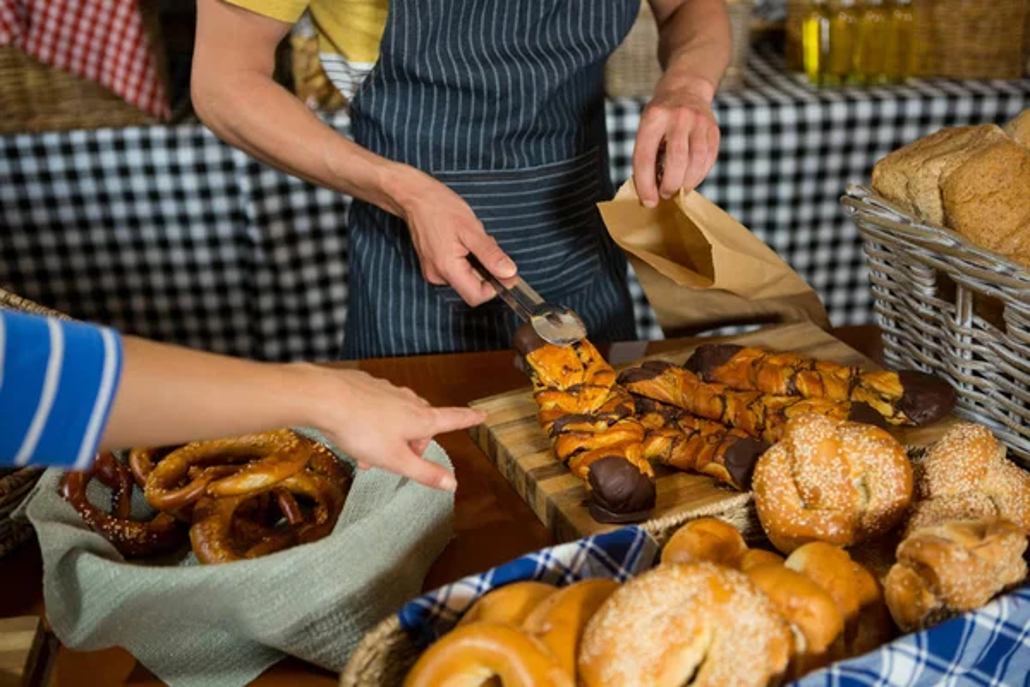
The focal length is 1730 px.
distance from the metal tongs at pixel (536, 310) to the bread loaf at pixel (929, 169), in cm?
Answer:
roughly 40.9 cm
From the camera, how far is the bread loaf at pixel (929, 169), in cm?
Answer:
roughly 169.2 cm
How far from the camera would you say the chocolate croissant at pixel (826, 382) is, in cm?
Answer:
roughly 167.9 cm
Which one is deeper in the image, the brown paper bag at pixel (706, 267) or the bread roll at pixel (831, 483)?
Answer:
the brown paper bag
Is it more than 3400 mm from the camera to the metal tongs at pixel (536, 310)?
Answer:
no
